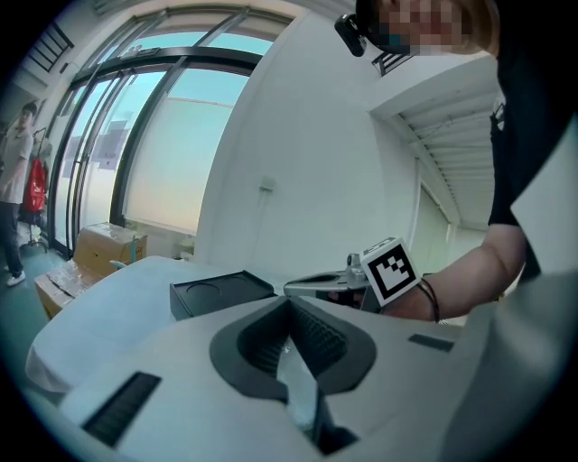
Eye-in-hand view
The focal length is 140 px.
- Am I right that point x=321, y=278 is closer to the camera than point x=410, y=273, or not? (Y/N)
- N
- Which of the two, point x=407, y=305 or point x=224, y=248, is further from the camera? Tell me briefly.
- I think point x=224, y=248.
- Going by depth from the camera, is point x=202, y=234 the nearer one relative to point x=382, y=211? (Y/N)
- Y
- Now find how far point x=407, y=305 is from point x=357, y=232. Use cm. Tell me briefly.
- Straight line: 109.8 centimeters.
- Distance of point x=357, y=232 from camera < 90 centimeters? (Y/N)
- N
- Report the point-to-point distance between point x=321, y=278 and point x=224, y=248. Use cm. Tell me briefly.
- Approximately 75.8 centimeters.
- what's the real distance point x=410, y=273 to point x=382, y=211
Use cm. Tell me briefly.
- Roughly 139.1 centimeters.
